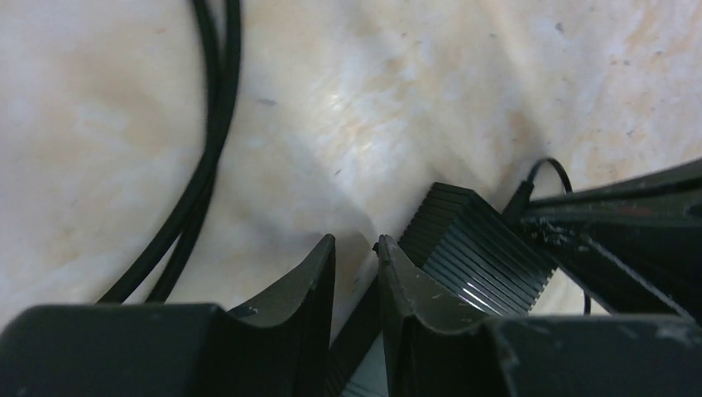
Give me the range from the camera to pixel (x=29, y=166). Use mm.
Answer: ~114 millimeters
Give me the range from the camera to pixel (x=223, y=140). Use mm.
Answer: ~129 millimeters
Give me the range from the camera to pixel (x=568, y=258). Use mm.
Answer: ~159 millimeters
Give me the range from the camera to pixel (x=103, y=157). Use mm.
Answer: ~121 millimeters
